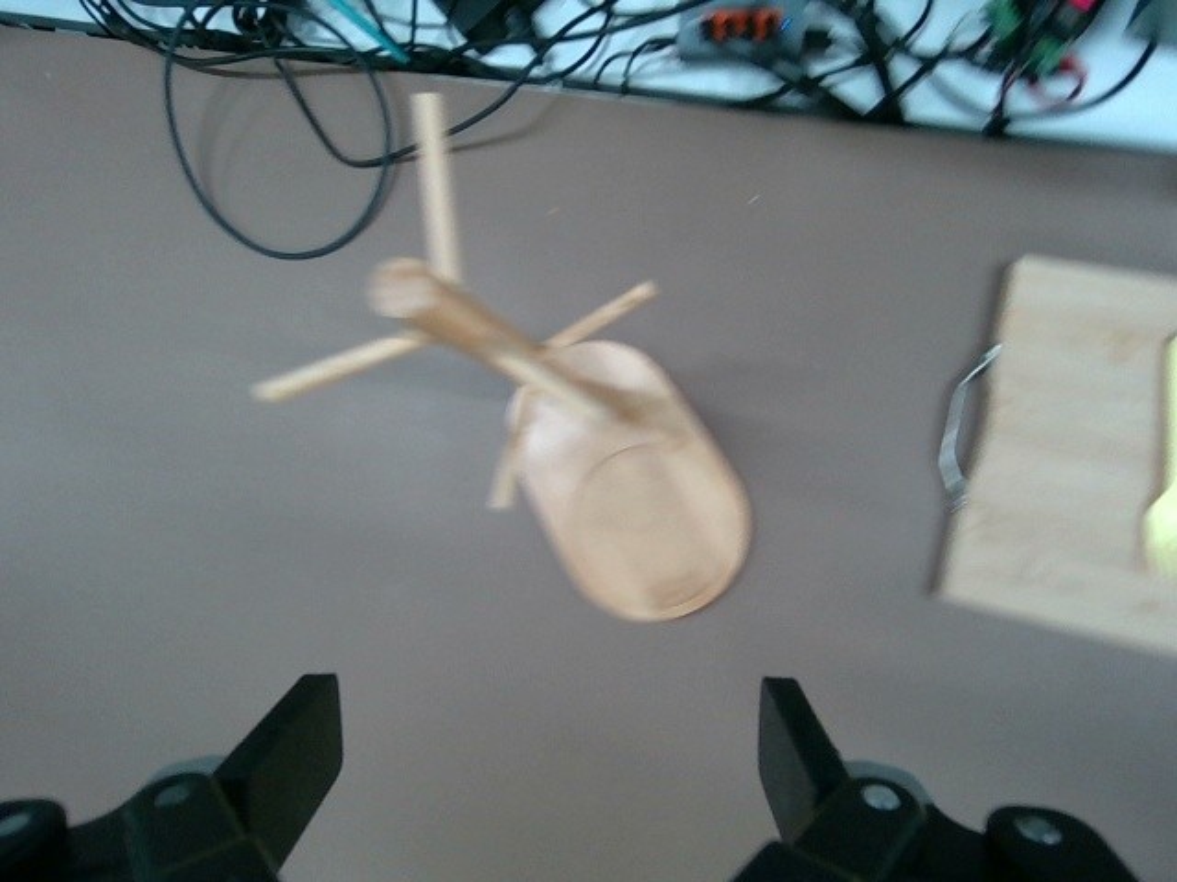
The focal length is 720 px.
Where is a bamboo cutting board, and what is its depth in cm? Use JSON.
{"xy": [1043, 541], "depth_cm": 46.7}
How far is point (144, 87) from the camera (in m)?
0.646
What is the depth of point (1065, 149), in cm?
49.5
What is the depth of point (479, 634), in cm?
55.2
